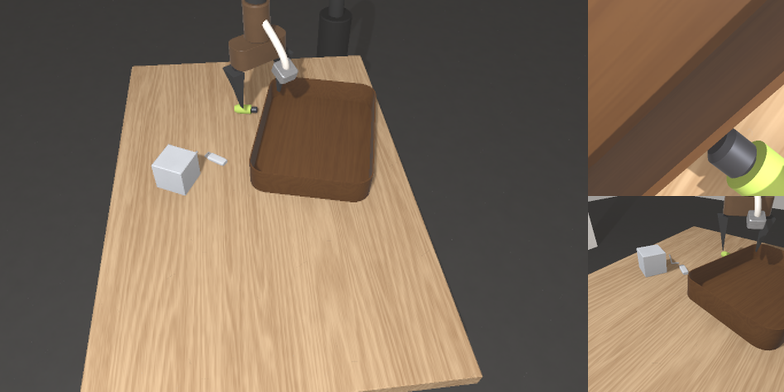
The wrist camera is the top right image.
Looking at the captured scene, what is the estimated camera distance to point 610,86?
14.1 centimetres

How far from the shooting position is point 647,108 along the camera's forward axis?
0.476ft

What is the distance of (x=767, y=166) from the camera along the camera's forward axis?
13.9cm

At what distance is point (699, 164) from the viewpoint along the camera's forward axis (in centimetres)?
15.9

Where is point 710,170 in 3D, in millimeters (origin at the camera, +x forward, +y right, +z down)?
(160, 10, 28)

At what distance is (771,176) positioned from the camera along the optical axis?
0.139m

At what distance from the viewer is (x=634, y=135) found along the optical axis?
0.458 feet

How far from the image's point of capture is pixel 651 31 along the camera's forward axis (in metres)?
0.134

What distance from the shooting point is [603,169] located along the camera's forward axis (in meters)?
0.141

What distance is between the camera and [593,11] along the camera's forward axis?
0.428 feet

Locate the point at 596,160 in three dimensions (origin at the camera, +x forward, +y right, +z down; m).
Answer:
(0.153, -0.034, 0.023)
